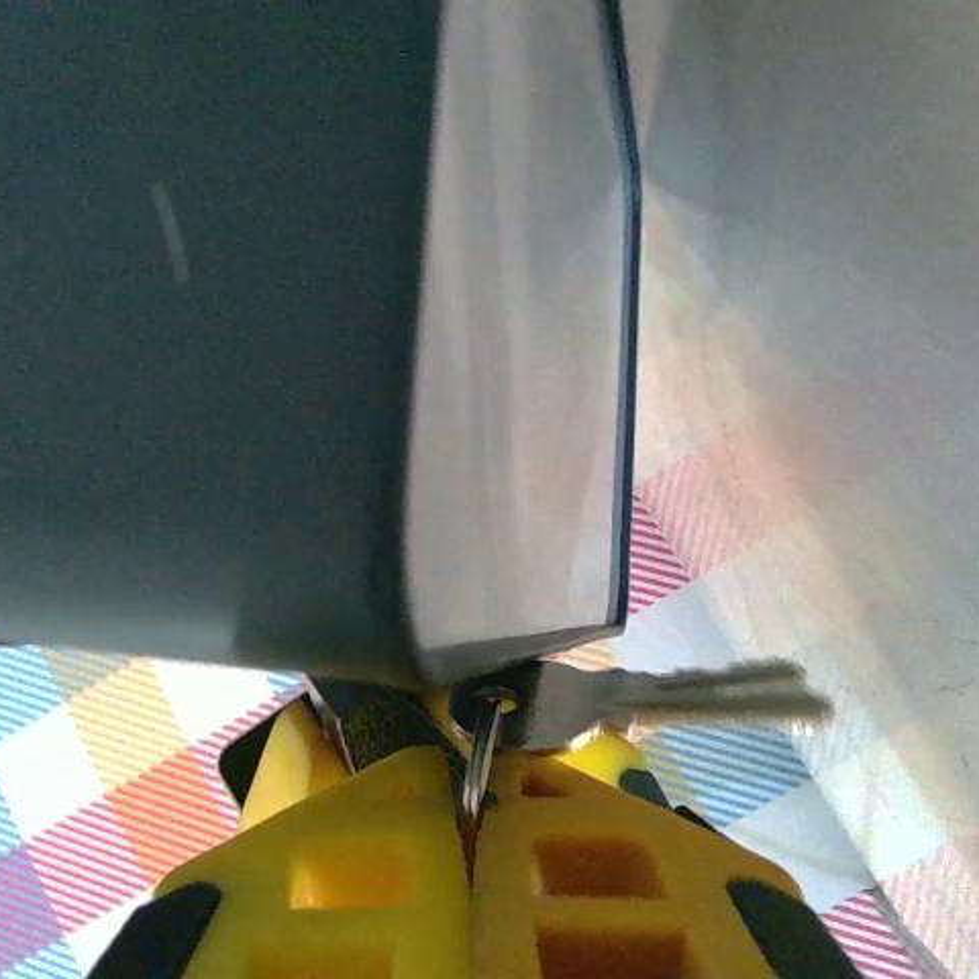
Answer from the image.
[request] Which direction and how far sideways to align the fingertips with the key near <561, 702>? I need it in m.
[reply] From here, 0.013 meters right.
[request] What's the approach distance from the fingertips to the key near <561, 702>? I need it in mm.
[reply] Looks like 21 millimeters.
